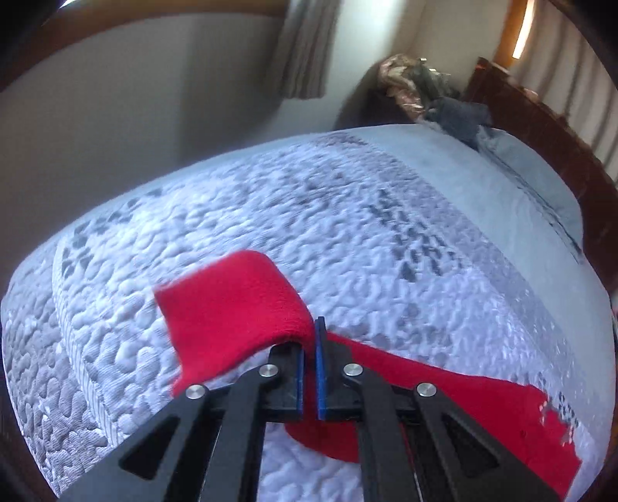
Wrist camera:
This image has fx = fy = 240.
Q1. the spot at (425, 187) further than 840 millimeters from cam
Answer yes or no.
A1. No.

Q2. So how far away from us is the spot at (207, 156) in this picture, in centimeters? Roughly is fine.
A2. Around 84 centimeters.

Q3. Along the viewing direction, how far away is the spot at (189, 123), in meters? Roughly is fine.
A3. Around 0.66 meters.

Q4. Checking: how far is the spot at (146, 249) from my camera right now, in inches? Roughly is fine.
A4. Around 9 inches.

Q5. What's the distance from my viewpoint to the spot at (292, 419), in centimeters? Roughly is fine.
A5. Around 6 centimeters.

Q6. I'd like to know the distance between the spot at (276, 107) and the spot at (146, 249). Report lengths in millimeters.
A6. Around 959 millimeters.

